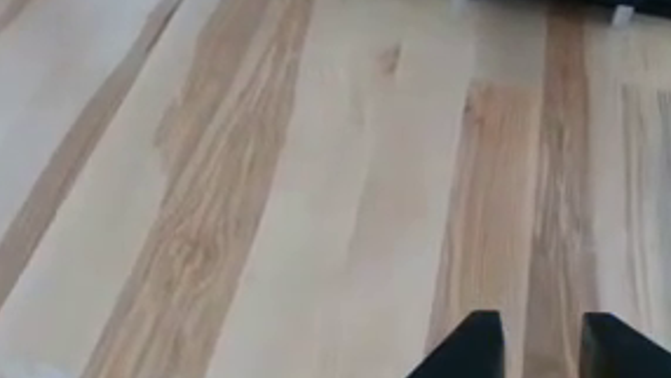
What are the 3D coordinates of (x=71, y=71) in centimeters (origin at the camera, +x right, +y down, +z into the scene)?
(-13.7, -6.2, 43.7)

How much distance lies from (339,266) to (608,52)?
0.236 m

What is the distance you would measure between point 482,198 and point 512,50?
124 millimetres

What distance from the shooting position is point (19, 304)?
0.344 meters

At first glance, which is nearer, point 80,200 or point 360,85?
point 80,200

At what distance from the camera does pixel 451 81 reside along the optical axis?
1.457 ft

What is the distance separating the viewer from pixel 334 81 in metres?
0.441

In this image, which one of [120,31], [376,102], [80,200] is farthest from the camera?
[120,31]

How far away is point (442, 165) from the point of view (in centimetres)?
40.1

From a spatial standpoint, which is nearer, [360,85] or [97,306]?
[97,306]

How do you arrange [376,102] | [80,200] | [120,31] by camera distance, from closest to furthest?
[80,200]
[376,102]
[120,31]

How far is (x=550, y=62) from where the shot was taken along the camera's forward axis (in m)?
0.459

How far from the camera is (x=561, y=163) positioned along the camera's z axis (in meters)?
0.403

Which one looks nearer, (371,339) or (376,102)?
(371,339)

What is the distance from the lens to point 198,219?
1.231ft

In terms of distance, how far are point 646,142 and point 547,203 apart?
0.266ft

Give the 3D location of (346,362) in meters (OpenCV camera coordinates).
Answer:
(0.006, 0.074, 0.327)

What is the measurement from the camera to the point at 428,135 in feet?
1.362

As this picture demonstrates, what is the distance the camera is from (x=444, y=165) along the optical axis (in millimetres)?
401

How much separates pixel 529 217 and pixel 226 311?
15.4cm

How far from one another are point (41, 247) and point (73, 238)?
0.014m

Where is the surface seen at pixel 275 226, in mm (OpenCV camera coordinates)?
(-27, 18, 373)

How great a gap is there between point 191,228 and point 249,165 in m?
0.047
